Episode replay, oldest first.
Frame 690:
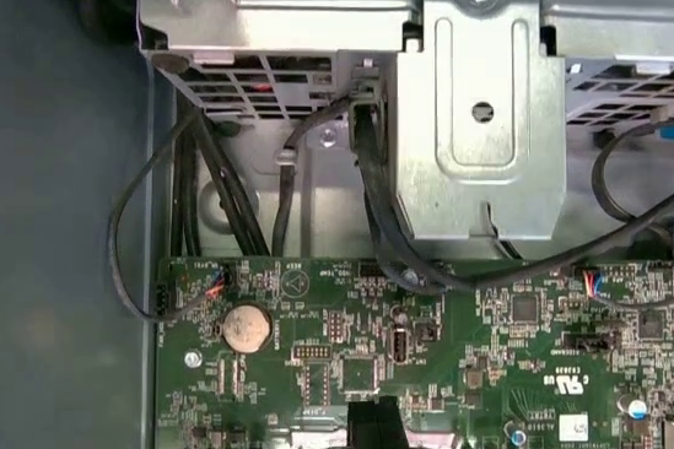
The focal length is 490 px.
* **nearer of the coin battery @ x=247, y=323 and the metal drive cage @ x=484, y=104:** The metal drive cage.
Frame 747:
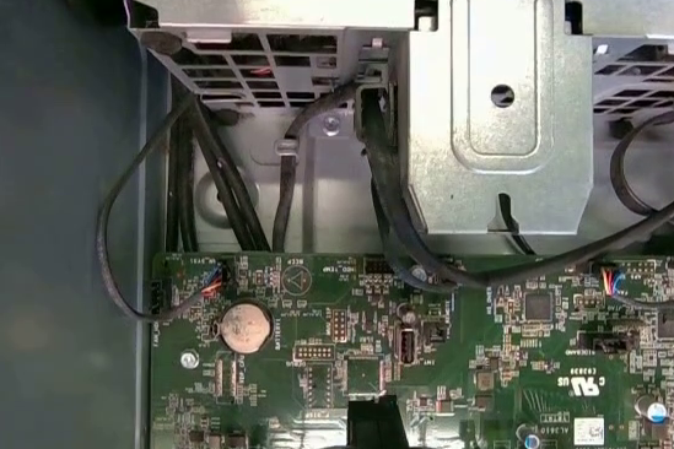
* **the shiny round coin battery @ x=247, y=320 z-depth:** 196 millimetres.
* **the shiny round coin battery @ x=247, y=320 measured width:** 20 millimetres.
